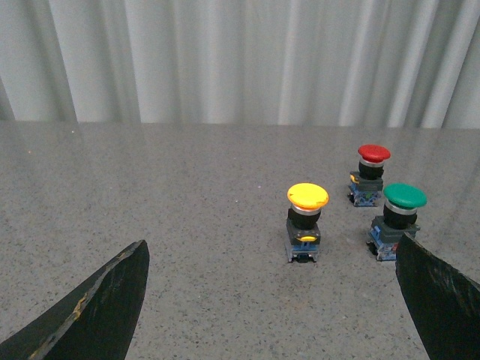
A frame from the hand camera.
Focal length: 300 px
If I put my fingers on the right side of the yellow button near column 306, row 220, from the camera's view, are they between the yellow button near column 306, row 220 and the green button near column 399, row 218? Yes
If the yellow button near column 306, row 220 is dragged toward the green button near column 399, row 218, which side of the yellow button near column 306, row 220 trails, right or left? Left
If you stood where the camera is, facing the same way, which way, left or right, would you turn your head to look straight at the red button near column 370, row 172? Right
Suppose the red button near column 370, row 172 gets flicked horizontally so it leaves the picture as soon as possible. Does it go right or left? Right
